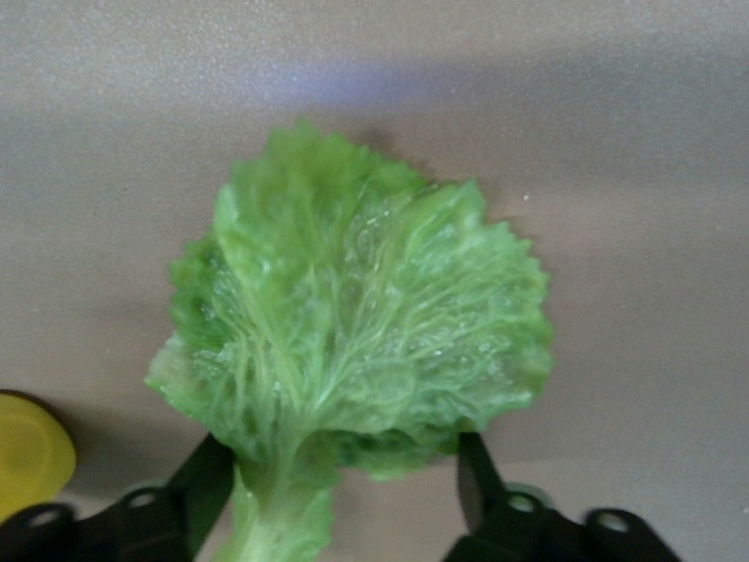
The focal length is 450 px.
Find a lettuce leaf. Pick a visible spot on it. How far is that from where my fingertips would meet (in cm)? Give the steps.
Where the fingertips would meet: at (347, 448), depth ≈ 16.4 cm
Lettuce leaf: at (352, 353), depth ≈ 12.1 cm
Ahead = object depth - fingertip depth = 12.1 - 16.4 = -4.3 cm
Right of the fingertips ≈ 0.4 cm
Down from the fingertips ≈ -4.1 cm
Total distance = sqrt(ahead^2 + right^2 + down^2) = sqrt((-4.3)^2 + 0.4^2 + (-4.1)^2) = 6.0 cm
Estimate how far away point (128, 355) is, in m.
0.153
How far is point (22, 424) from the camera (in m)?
0.153
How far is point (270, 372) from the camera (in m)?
0.120
